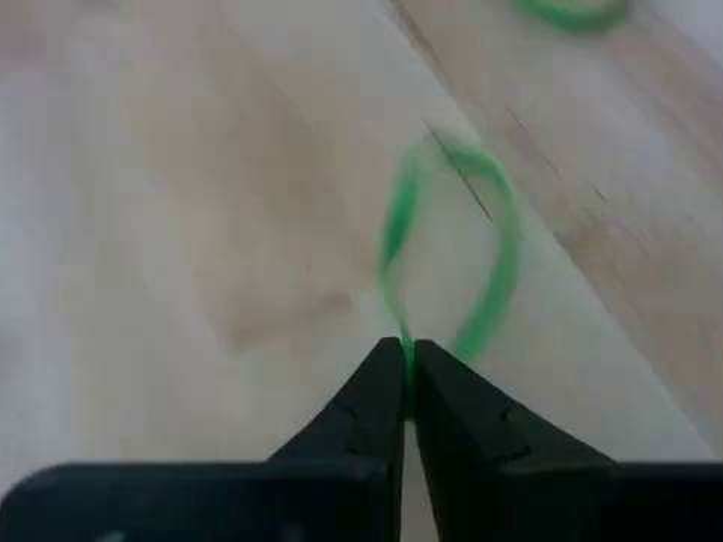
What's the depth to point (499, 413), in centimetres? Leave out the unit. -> 7.1
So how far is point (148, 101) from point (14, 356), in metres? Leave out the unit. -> 0.083
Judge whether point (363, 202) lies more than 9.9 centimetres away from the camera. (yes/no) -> Yes.
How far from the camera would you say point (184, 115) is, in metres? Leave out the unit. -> 0.149
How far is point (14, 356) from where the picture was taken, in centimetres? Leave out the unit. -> 12.7
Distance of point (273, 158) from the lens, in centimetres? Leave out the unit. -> 14.2
